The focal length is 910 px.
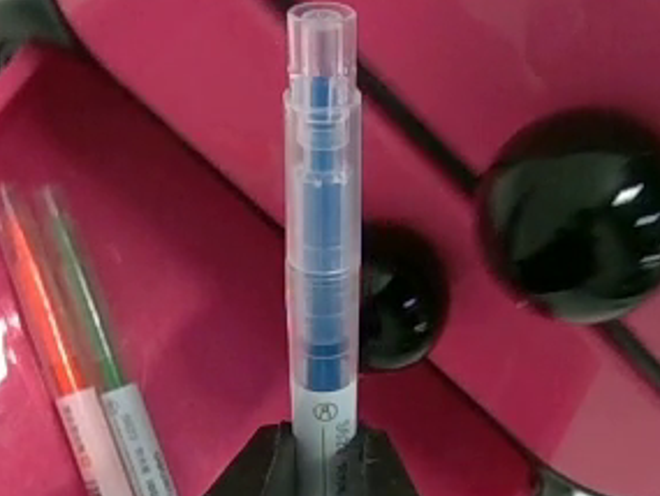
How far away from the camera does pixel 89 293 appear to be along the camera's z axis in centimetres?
23.3

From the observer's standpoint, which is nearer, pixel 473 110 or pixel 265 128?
pixel 473 110

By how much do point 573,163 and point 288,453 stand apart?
0.057m

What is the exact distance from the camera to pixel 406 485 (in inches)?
4.38

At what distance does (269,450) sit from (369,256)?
0.055 metres

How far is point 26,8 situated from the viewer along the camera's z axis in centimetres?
20.9

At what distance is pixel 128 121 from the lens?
9.74 inches

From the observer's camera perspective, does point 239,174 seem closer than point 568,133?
No

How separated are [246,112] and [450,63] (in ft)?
0.175

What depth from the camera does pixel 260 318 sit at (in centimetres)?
25.3

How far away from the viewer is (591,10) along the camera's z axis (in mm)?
118

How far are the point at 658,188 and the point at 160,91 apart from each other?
109 millimetres

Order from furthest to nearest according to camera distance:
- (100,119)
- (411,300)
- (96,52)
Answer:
(100,119) > (96,52) > (411,300)

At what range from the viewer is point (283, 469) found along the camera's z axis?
0.121m

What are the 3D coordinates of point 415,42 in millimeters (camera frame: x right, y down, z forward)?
(13, -31, 140)

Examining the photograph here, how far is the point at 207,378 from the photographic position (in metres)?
0.243

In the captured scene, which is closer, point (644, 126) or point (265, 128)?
point (644, 126)

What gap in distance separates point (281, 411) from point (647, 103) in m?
0.152

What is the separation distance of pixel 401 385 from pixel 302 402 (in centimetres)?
12.5

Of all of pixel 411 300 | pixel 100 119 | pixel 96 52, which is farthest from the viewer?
pixel 100 119

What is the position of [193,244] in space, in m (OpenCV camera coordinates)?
(-0.037, -0.001, 0.250)

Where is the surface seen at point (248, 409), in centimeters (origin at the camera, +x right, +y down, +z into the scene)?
(-2.2, 4.4, 24.6)

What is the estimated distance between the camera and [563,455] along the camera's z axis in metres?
0.211
